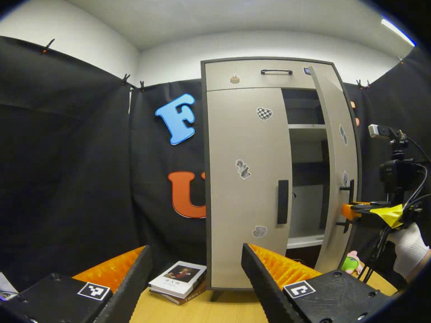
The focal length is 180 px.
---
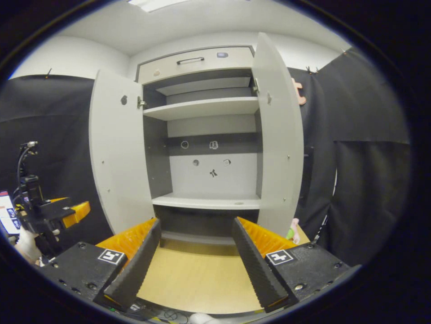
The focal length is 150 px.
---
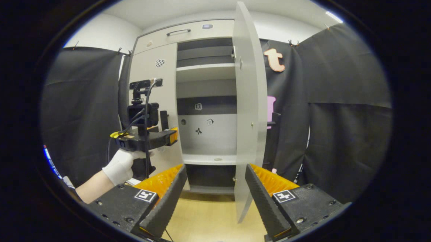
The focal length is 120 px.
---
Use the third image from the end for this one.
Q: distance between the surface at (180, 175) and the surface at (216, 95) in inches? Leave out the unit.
26.2
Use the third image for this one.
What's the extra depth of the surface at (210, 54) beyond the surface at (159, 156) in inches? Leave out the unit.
4.2
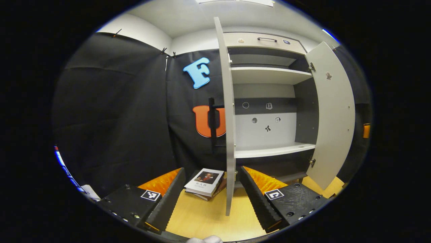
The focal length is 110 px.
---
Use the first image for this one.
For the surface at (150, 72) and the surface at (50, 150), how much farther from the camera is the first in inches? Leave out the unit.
38.5
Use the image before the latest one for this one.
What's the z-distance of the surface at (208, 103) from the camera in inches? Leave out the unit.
31.1
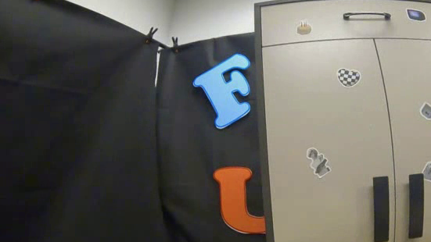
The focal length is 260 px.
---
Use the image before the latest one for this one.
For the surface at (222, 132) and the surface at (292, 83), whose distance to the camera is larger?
surface at (222, 132)
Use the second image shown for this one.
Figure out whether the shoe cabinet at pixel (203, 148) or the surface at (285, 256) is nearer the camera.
surface at (285, 256)
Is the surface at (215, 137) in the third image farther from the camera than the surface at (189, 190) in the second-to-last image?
yes
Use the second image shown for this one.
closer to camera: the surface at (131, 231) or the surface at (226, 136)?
surface at (131, 231)
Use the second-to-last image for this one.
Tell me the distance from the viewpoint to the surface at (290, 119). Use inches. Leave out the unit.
23.3
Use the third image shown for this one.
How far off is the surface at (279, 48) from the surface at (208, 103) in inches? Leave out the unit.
38.7
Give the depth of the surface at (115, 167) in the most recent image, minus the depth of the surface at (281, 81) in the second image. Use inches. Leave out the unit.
26.2
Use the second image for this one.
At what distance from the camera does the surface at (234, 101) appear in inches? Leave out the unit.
18.3
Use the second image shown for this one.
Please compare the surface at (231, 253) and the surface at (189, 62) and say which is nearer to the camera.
surface at (189, 62)
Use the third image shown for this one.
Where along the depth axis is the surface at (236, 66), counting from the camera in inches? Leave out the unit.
14.2
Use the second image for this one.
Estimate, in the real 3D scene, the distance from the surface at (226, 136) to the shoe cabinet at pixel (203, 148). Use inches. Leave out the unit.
6.5
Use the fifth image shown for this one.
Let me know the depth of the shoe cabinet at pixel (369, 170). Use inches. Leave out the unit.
15.9
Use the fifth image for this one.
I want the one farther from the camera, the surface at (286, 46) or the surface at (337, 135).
surface at (286, 46)
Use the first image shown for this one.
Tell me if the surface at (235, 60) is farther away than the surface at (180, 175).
no
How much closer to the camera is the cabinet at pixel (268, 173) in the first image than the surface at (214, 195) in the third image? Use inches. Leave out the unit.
5.4
